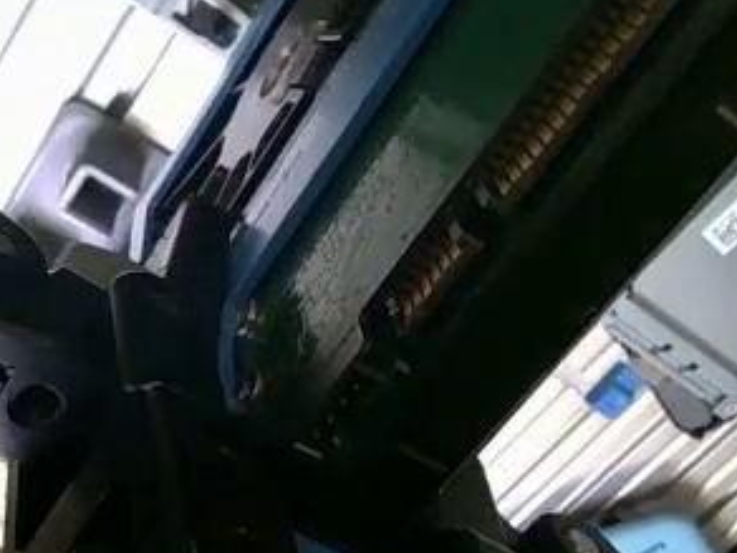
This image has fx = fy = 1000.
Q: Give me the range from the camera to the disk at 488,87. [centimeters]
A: roughly 10.3 centimeters
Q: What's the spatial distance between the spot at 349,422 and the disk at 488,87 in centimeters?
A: roughly 3.7 centimeters
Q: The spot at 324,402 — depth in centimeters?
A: roughly 10.6 centimeters
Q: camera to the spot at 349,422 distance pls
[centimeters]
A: roughly 10.6 centimeters
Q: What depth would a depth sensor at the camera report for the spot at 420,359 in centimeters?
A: roughly 10.5 centimeters
